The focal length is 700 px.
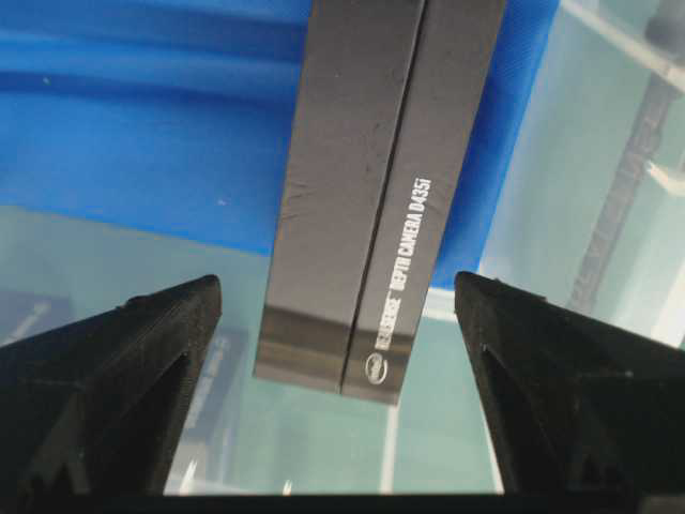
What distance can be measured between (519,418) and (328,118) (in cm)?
11.2

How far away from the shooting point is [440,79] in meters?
0.197

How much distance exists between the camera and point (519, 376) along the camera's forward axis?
124 mm

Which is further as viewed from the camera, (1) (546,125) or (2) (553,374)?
(1) (546,125)

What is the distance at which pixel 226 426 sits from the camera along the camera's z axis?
0.973 feet

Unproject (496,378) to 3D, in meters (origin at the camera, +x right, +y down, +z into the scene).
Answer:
(0.030, 0.022, 0.134)

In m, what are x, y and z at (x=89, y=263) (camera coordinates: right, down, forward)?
(-0.126, -0.001, 0.353)

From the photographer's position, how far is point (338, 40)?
0.195 metres

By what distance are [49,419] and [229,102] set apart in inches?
8.93

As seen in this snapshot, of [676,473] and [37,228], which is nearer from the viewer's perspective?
[676,473]

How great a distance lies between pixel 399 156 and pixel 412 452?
0.240 m

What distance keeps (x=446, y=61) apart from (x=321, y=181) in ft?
0.166

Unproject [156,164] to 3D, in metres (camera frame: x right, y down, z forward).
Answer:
(-0.080, -0.045, 0.307)

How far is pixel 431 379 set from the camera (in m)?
0.377

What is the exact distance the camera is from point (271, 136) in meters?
0.298

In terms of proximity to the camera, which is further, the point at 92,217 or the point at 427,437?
the point at 427,437

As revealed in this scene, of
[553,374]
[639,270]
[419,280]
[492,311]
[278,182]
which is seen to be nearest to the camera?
[553,374]

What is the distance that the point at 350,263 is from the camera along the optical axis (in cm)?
22.3

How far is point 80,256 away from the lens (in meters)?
0.351

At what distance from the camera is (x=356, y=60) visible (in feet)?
0.646

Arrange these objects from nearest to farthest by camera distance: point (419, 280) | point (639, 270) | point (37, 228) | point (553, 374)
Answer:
point (553, 374) → point (639, 270) → point (419, 280) → point (37, 228)

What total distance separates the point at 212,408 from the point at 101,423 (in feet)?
0.672

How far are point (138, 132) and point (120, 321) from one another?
0.203 meters
